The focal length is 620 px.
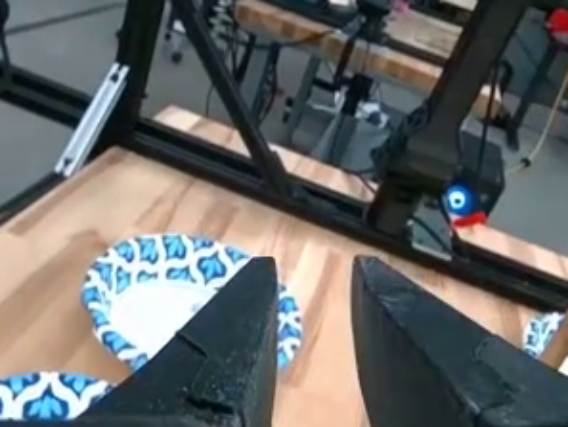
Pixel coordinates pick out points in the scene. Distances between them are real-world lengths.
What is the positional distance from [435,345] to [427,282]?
2.278ft

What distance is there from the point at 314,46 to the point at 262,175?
1144mm

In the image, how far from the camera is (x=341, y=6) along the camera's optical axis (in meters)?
1.943

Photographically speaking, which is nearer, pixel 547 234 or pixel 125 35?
pixel 125 35

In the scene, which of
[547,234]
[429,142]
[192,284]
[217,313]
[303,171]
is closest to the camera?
[217,313]

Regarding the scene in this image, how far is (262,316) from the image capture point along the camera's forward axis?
0.082 metres

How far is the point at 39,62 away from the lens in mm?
3195

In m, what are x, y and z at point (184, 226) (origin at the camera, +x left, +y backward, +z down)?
(0.110, -0.687, 0.014)

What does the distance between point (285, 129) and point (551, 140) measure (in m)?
2.825

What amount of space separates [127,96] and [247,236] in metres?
0.238

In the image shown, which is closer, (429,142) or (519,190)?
(429,142)

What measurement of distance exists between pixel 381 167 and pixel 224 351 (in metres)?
0.697

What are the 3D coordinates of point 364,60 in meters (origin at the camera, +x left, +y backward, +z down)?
(-0.233, -1.805, -0.447)

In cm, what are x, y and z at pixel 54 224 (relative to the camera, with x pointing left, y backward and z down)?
(22.9, -61.7, 1.1)

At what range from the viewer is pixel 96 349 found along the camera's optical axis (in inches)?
19.54

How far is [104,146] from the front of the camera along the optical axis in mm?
790

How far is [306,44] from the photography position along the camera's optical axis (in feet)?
6.055

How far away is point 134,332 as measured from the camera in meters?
0.525

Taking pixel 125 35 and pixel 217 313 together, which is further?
pixel 125 35

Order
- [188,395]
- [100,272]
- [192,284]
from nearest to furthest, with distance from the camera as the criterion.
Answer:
[188,395] < [100,272] < [192,284]

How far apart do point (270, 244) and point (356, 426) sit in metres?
0.254

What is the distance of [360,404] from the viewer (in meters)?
0.537

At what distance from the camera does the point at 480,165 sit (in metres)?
2.368
